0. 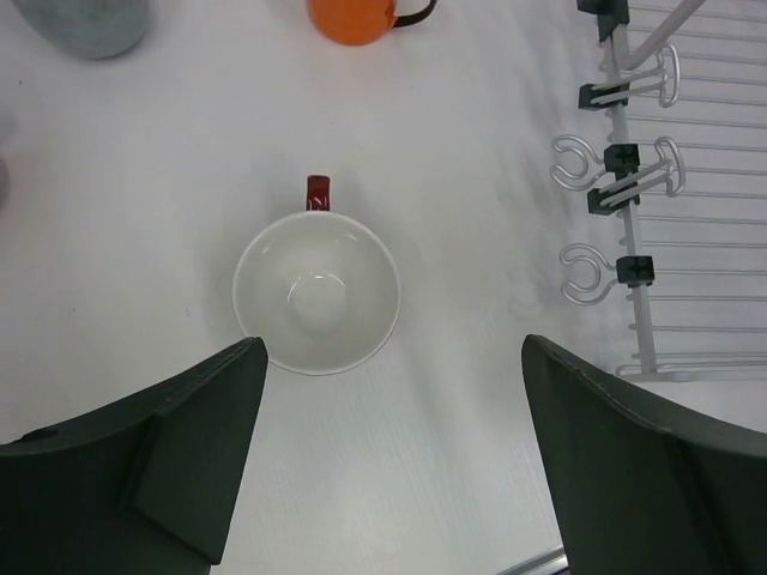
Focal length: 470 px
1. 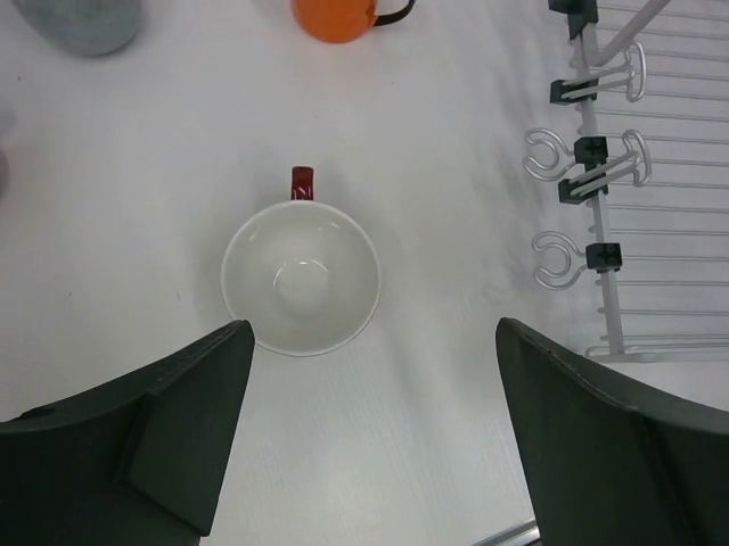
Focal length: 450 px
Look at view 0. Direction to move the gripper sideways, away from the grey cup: right.
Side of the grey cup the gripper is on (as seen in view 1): right
